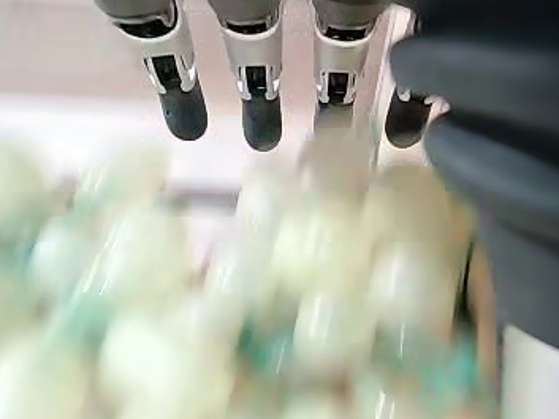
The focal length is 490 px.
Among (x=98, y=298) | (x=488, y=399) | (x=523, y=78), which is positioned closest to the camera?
(x=523, y=78)

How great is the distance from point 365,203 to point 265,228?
2.5 centimetres

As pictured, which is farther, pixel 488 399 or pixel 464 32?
pixel 488 399

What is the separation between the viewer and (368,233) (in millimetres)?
118

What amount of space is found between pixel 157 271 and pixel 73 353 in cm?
2.8

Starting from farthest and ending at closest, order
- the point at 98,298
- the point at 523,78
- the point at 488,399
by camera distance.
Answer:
the point at 98,298
the point at 488,399
the point at 523,78

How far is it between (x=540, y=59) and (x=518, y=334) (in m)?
0.037

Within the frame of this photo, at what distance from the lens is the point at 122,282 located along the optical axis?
12.6cm

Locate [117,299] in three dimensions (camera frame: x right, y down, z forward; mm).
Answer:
(-40, 23, 124)

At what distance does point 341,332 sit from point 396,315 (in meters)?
0.013

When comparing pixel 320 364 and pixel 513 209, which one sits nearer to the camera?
pixel 513 209

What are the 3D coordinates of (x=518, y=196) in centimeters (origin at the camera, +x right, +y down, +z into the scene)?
(2.7, -0.1, 5.5)

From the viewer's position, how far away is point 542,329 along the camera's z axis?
0.206 ft

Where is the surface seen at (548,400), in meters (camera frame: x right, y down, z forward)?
(0.037, 0.026, 0.065)

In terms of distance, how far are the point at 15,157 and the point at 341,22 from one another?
104mm

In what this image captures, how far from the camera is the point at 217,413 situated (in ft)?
0.342

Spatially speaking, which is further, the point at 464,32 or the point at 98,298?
the point at 98,298

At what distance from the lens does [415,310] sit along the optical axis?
109 millimetres

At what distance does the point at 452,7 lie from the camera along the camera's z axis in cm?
5.6

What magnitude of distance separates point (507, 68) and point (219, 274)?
0.079 metres

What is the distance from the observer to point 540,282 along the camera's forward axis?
6.0 centimetres

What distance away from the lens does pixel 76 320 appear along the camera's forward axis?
125mm

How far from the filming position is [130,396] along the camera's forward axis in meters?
0.108
